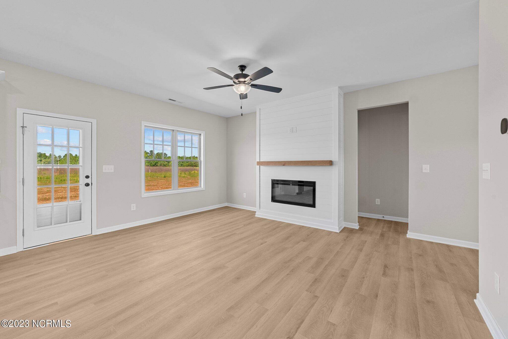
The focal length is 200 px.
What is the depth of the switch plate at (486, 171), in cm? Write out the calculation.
Edges: (486, 163), (486, 179)
Real size ≈ 13.2 cm
Apparent size = 179 - 163 = 16 px
Depth = focal length * real size / apparent size = 200 * 13.2 / 16 = 165.0 cm
